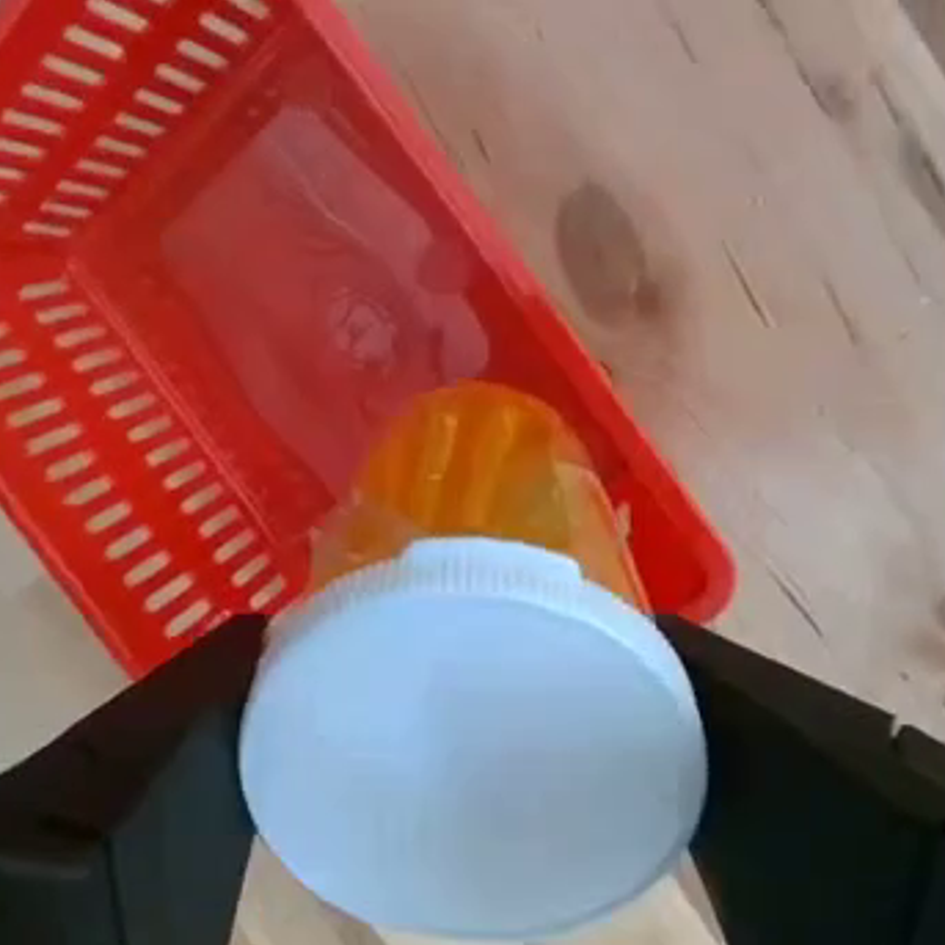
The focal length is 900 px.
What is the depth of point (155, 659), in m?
0.184
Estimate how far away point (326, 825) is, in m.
0.088
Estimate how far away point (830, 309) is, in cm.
17.3
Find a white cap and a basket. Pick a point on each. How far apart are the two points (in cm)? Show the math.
White cap: at (475, 745), depth ≈ 8.4 cm
Basket: at (177, 263), depth ≈ 21.5 cm
Offset across the image ≈ 9.8 cm
Depth offset = 21.5 − 8.4 = 13.1 cm
Total distance = √(offset across the image² + depth offset²) = √(9.8² + 13.1²) = 16.4 cm
